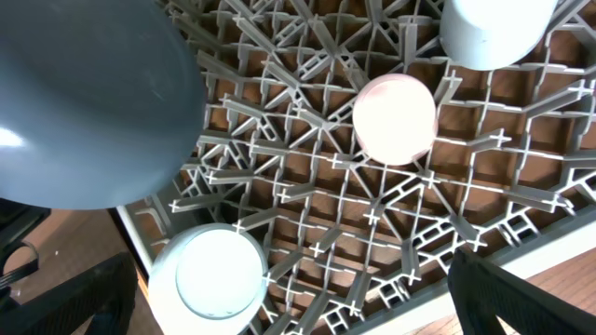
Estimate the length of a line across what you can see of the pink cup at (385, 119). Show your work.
True span ≈ 5.8 cm
Edges: (353, 119), (436, 119)
Apparent span = 436 - 353 = 83 px
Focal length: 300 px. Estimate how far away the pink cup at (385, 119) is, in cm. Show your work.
Distance = focal length * true span / apparent span = 300 * 5.8 / 83 = 21.0 cm
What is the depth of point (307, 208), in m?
0.34
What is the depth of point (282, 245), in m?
0.36
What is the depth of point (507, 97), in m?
0.28
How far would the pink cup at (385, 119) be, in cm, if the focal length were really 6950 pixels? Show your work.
Distance = focal length * true span / apparent span = 6950 * 5.8 / 83 = 485.7 cm
